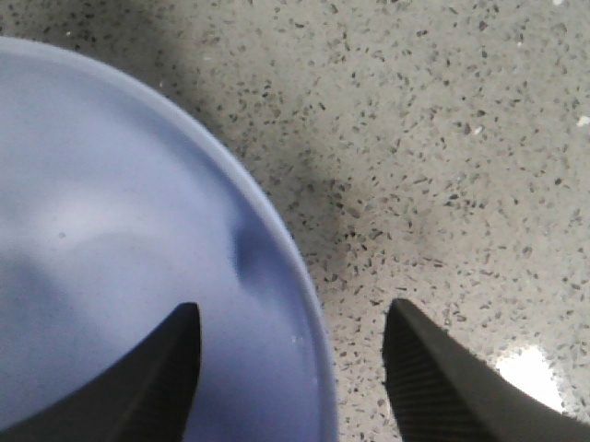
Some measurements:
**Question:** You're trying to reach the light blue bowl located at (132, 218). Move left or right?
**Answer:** left

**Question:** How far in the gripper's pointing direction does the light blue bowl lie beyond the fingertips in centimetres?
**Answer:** ~4.4 centimeters

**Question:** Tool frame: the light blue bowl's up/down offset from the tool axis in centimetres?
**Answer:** up by 1.5 centimeters

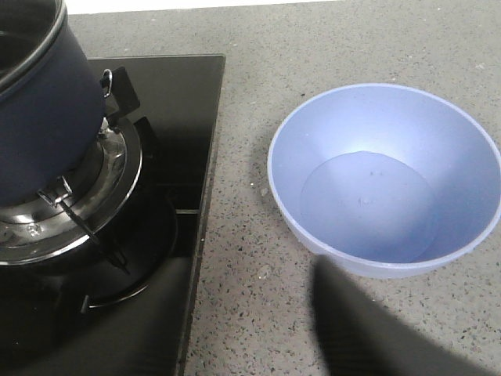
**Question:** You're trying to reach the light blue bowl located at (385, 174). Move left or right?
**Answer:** right

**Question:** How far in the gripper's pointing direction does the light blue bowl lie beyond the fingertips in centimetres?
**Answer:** ~20.1 centimeters

